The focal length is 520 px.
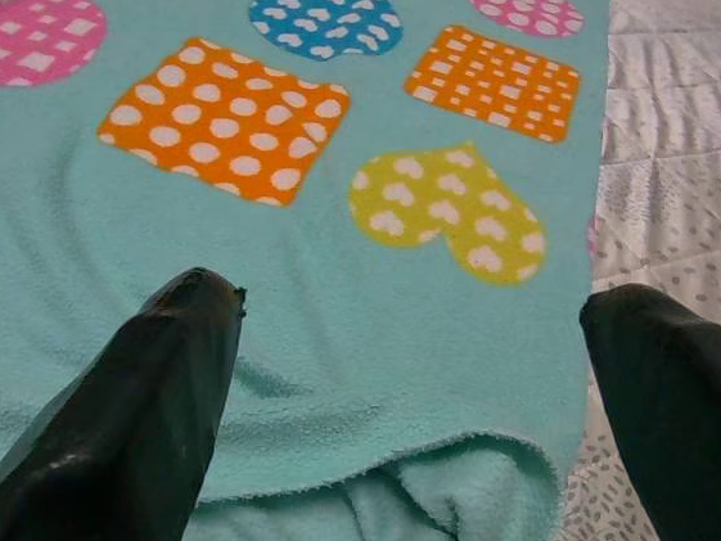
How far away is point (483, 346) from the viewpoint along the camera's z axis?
0.280m

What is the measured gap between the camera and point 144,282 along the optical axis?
268 mm

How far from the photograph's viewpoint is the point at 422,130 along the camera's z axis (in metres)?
0.396

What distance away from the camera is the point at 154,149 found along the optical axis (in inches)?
13.18

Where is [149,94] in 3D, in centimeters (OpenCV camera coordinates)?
(-14.5, -12.1, 36.8)

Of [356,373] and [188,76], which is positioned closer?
[356,373]

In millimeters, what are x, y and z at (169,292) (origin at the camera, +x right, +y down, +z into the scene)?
(-32, 4, 88)

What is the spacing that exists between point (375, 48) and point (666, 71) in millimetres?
318

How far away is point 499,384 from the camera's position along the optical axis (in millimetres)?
267

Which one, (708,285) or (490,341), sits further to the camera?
(708,285)

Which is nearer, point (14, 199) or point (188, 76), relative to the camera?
point (14, 199)

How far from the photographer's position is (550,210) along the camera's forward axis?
14.32 inches

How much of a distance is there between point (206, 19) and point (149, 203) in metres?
0.218

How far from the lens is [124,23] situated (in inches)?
16.34

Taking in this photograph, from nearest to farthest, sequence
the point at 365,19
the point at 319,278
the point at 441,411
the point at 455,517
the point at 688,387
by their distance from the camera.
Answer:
the point at 688,387
the point at 455,517
the point at 441,411
the point at 319,278
the point at 365,19

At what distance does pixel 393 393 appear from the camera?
0.251 metres

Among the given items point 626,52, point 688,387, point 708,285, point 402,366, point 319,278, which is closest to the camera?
point 688,387

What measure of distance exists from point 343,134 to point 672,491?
335mm

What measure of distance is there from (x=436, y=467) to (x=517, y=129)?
300mm

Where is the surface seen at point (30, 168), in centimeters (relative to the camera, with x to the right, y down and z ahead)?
(-18.9, -5.8, 30.6)

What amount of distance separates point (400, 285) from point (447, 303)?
0.029m

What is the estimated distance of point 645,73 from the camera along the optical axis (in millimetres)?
530

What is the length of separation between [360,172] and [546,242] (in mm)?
131
